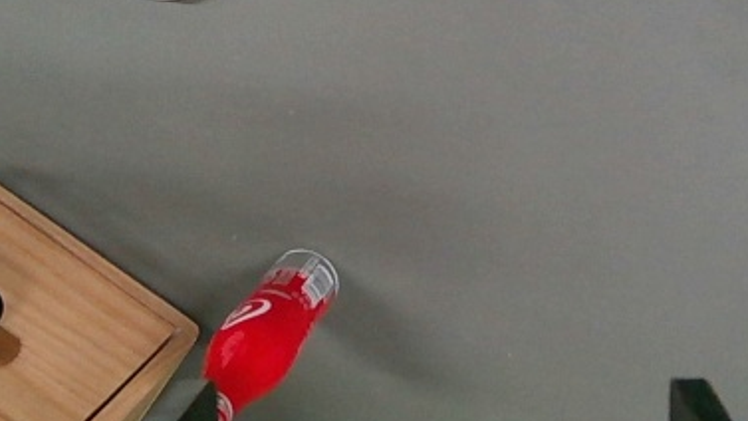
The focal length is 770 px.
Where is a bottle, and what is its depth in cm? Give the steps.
Location: (260, 338)
Edge pixels: (235, 311), (292, 362)
Span in pixels = sqrt((292 - 235)^2 + (362 - 311)^2) = 76 px
Physical span ≈ 4.9 cm
Distance = focal length * physical span / span in pixels = 770 * 4.9 / 76 = 49.6 cm
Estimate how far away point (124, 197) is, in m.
0.583
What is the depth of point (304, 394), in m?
0.615
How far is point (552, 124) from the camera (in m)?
0.534
